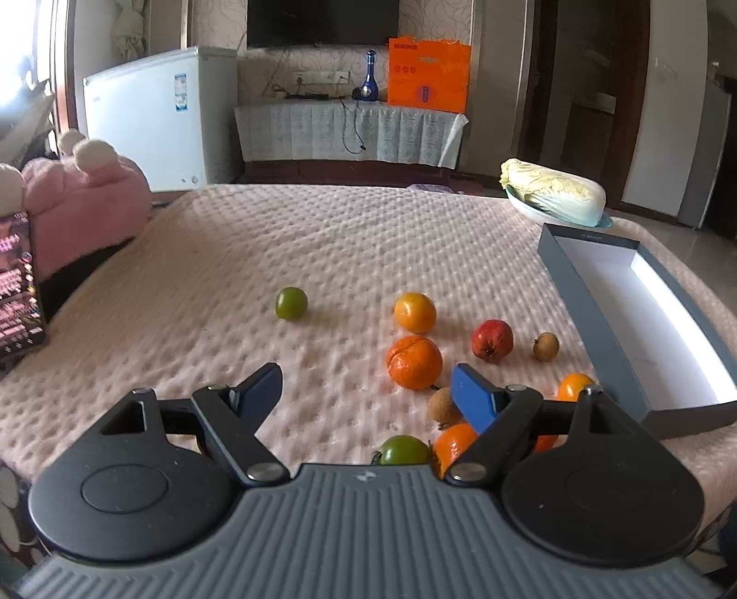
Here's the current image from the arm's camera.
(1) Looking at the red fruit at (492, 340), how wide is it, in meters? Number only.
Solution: 0.036
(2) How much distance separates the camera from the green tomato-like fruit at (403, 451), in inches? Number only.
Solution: 6.8
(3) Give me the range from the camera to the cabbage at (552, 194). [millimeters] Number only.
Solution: 500
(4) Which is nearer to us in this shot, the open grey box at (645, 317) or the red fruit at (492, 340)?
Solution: red fruit
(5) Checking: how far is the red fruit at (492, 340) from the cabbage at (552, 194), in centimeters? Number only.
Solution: 38.4
